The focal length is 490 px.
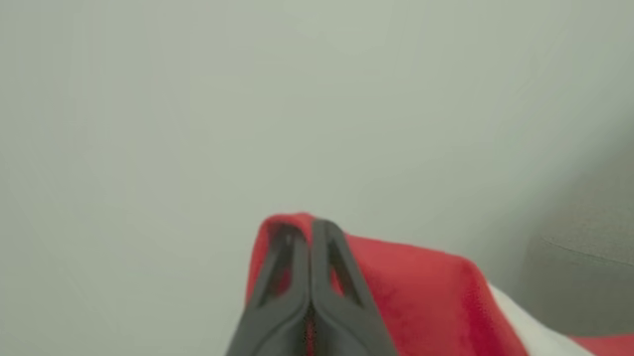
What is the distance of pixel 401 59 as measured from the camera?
79.4 cm

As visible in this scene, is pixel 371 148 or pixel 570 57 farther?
pixel 570 57

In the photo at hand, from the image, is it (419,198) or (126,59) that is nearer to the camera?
(126,59)

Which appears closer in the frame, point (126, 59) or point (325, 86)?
point (126, 59)

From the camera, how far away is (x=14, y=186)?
1.945ft

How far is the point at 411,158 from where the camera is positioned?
0.826 meters

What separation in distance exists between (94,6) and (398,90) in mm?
460

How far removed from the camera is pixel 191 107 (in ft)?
2.198

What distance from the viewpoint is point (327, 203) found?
2.533 ft

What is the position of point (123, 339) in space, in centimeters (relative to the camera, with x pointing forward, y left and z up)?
(66.3, 27.0, -22.7)

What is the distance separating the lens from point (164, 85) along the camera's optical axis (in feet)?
2.139

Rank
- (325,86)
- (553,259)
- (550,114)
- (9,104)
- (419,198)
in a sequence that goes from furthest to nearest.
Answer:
(550,114)
(419,198)
(325,86)
(553,259)
(9,104)

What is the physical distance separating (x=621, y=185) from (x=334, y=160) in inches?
16.23

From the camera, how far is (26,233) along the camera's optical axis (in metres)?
0.603

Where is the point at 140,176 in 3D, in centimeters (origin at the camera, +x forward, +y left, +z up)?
(65.4, 23.8, 0.1)

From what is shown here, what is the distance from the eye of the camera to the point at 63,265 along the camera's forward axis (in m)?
0.624

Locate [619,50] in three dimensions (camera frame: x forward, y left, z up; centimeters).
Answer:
(101.0, -63.4, 26.8)

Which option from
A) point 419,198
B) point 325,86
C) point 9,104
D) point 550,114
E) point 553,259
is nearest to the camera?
point 9,104

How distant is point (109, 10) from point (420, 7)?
0.470 m

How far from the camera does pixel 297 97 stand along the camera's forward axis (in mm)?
730

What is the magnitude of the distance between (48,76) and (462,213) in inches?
27.33

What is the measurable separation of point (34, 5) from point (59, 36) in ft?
0.139

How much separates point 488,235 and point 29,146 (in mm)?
776
